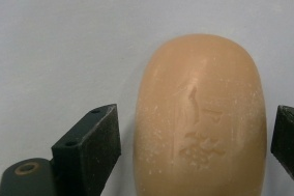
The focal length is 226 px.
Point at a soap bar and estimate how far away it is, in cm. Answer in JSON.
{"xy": [200, 137], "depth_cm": 8.8}
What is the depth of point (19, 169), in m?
0.067
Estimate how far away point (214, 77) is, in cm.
9.3
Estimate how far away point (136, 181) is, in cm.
8.9
